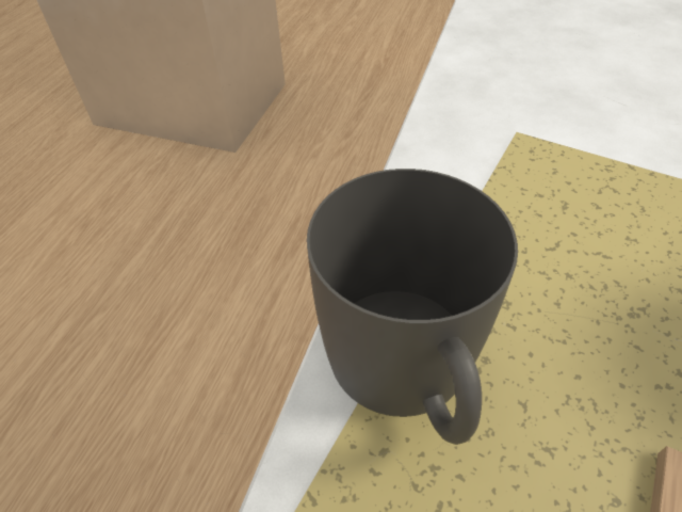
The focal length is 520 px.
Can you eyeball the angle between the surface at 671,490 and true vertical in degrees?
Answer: 90°.
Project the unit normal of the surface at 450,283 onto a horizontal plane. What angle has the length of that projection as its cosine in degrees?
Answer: 5°.
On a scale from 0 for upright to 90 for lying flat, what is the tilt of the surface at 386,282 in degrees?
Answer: 7°.
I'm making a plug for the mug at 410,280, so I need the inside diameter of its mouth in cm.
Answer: 8.5 cm.
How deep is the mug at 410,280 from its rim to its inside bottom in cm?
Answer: 8.8 cm.
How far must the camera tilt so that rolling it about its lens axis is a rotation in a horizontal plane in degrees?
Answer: 41°.
